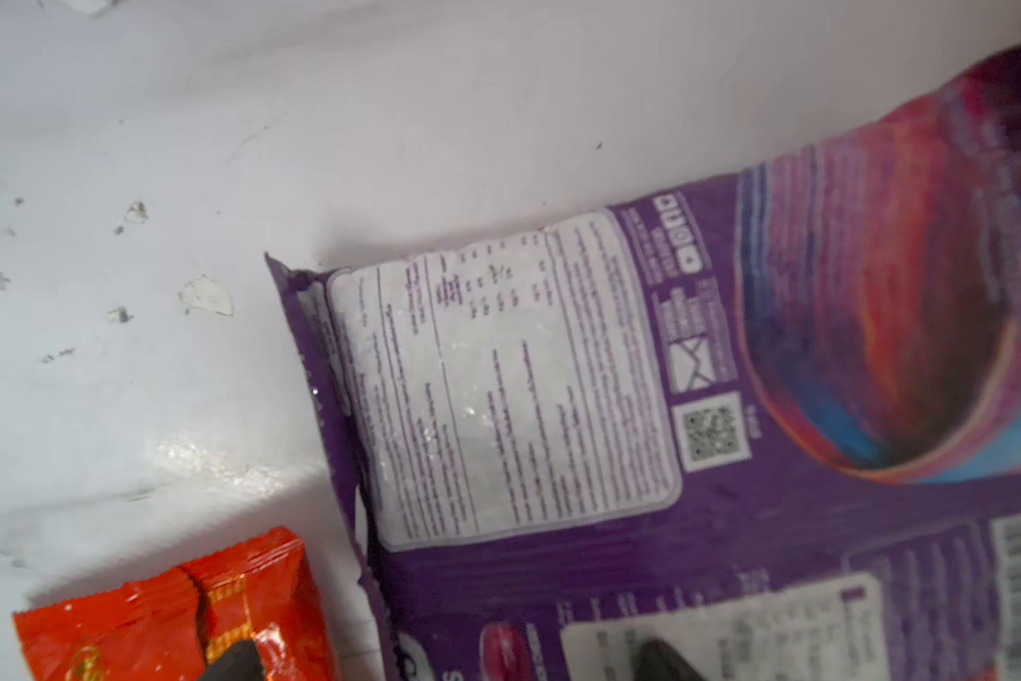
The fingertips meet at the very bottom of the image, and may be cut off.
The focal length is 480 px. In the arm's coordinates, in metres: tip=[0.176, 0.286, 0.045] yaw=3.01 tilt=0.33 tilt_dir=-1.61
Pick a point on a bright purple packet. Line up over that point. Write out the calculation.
Bright purple packet: at (698, 416)
Spot straight below the gripper: (440, 651)
Error right in the picture ≈ 0.047 m
Error up in the picture ≈ 0.048 m
Picture right, in the arm's axes = (cos(yaw), sin(yaw)) = (cos(3.01), sin(3.01)) = (-0.991, 0.131)
Picture up, in the arm's axes = (-sin(yaw), cos(yaw)) = (-0.131, -0.991)
Move = error right · picture right + error up · picture up = 0.047 · (-0.991, 0.131) + 0.048 · (-0.131, -0.991) = (-0.053, -0.041) m
Target = tip + move = (0.176, 0.286) + (-0.053, -0.041) = (0.123, 0.245) m
Length of the move = √((-0.053)² + (-0.041)²) = 0.067 m
Lined up before moving (within 0.02 m)? 0.067 ≥ 0.02, so no
